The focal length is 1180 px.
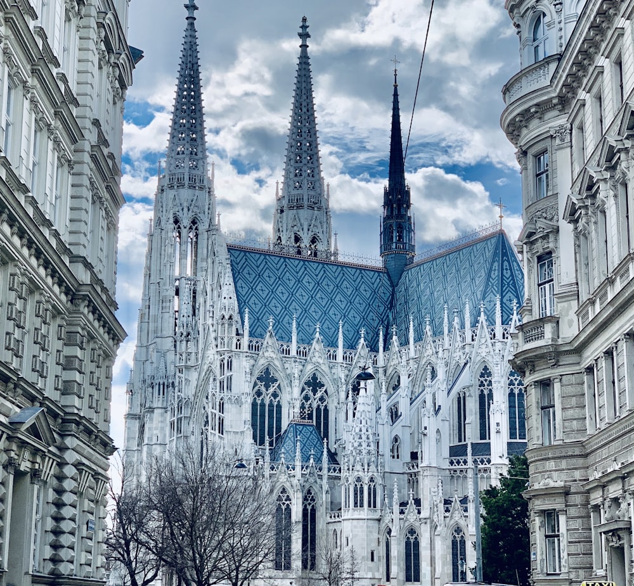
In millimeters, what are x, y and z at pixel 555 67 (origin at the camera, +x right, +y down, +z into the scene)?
(6296, -5969, 31078)

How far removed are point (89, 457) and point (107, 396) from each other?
454 cm

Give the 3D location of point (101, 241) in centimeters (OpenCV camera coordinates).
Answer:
(-614, -146, 3350)

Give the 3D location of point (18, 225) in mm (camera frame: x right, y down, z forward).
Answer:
(-5613, -1262, 22062)

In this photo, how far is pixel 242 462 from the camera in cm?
7956

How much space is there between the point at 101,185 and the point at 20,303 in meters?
10.3

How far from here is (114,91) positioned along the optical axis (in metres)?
36.1

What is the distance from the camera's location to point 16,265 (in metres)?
22.7

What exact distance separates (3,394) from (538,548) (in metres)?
14.2

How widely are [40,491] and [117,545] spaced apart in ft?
67.4

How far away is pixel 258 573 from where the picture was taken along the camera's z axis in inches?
2507

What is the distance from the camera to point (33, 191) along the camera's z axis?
25156 mm

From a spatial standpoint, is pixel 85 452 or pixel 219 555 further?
pixel 219 555

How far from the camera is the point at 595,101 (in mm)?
27594

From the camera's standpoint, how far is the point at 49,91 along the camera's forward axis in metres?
25.4

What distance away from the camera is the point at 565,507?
28031 mm

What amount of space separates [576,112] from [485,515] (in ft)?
87.1

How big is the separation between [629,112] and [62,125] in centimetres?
1295

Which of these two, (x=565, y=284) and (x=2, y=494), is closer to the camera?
(x=2, y=494)

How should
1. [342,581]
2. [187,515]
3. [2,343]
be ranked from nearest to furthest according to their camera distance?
[2,343] < [187,515] < [342,581]

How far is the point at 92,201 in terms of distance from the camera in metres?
32.1

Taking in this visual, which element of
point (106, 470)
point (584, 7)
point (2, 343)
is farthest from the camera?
point (106, 470)

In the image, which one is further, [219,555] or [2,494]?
[219,555]
